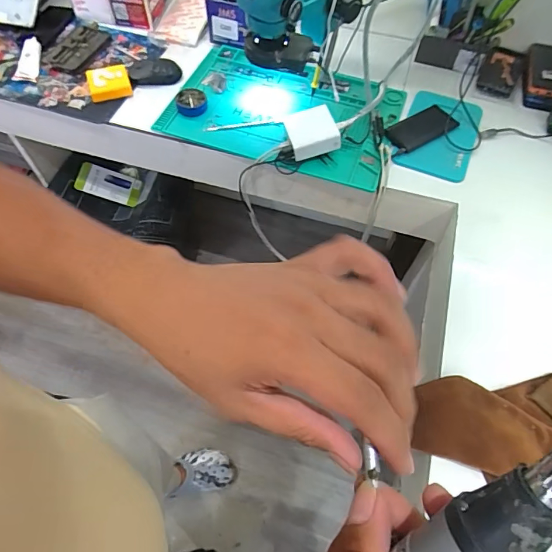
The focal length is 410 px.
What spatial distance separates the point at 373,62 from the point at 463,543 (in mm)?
1017

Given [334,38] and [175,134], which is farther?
[175,134]

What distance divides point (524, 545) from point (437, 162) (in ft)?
2.37

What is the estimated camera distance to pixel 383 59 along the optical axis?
0.95 m

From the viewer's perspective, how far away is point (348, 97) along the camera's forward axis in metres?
0.84

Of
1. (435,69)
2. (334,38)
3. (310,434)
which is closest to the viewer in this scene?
(310,434)

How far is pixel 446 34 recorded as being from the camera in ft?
2.73

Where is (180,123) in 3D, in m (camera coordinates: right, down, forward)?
(-0.183, -0.293, 0.790)

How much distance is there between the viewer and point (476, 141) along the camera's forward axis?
75.8 centimetres

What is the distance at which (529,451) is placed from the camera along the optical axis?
48.0cm

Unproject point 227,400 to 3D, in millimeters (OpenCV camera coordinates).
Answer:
(-23, 60, 200)

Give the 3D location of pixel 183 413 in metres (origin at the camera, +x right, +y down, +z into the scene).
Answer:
(-0.291, 0.431, 1.292)

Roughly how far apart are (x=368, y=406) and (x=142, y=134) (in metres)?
0.76

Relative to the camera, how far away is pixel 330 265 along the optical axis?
215 millimetres

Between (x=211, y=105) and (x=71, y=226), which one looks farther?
(x=211, y=105)

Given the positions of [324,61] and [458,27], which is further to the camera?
[458,27]

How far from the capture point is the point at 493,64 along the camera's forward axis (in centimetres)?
85.5

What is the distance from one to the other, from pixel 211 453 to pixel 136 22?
3.694 ft

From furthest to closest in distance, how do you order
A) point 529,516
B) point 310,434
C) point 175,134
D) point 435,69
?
point 435,69, point 175,134, point 310,434, point 529,516

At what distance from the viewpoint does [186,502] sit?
1158mm

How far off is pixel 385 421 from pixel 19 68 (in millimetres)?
990

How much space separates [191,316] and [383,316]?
0.316 ft

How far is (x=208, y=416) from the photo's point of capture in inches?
50.71
